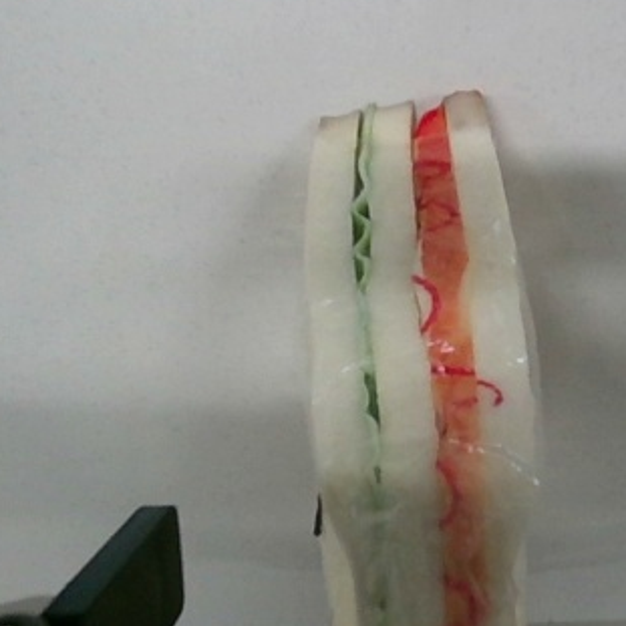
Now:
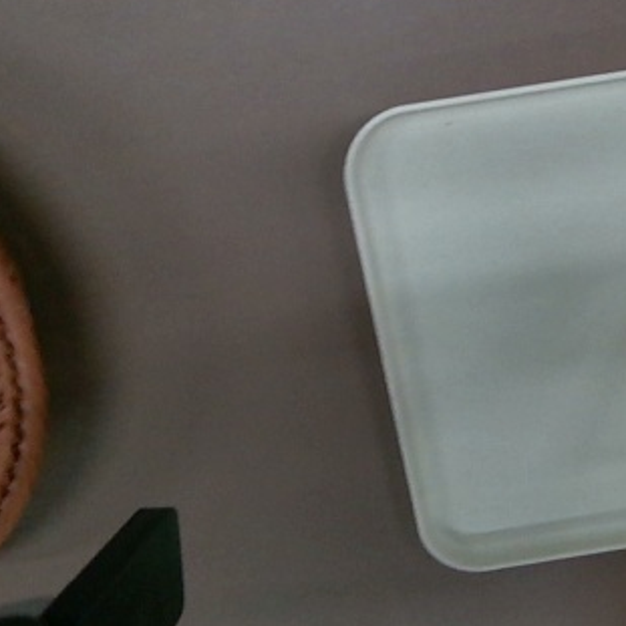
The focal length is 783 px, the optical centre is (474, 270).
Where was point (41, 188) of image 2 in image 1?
out of view
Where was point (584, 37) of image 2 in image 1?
out of view
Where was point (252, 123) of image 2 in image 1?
out of view
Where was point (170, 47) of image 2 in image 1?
out of view
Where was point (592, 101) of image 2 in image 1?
out of view
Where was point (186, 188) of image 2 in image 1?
out of view
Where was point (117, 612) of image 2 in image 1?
on the gripper
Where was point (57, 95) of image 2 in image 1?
out of view
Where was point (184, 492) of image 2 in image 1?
out of view
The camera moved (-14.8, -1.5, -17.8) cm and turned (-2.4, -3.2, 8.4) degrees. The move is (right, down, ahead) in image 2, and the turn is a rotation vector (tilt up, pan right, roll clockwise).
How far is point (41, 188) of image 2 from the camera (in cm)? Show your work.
In image 1: out of view, so can't triangulate
Estimated depth: about 37.5 cm
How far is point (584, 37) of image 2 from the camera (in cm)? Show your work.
In image 1: out of view, so can't triangulate
Estimated depth: about 36.5 cm
